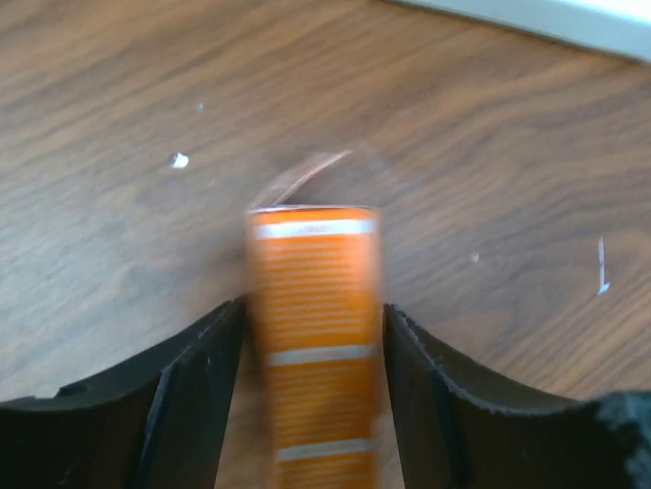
Work out how far pixel <192, 20> is from pixel <208, 212>. (Unit: m) Number only.
=> 0.069
Please tell me the depth of pixel <506, 198> as seen from the camera. (Unit: m) Number only.
=> 0.165
Calculate the distance from pixel <506, 198> to pixel <197, 298>. (Unit: m) Number only.
=> 0.130
Looking at this photo, what's the depth of pixel <178, 314> (m)? Number only.
=> 0.149
What distance is there between pixel <178, 314> and pixel <262, 194> (m)? Number only.
=> 0.055
Is the gap between the camera and pixel <262, 194> smaller than 0.1 m?
=> No.
From this vantage point, how far off is pixel <197, 298> (m)? Number only.
=> 0.150
